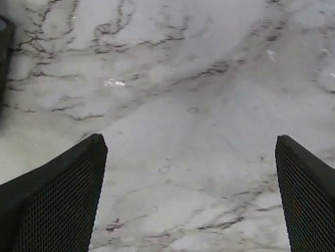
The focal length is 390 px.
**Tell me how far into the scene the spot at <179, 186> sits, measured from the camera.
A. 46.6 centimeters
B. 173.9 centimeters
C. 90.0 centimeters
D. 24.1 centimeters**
D

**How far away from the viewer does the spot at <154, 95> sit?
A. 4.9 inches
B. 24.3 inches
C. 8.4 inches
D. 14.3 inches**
C

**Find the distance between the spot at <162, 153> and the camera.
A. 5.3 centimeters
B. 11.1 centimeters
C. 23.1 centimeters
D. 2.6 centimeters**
C

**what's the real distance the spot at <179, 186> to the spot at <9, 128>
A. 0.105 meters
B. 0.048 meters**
A

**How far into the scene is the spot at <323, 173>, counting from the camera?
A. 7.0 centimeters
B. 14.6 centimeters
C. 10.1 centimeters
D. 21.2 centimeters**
C

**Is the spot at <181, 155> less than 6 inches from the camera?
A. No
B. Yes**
A

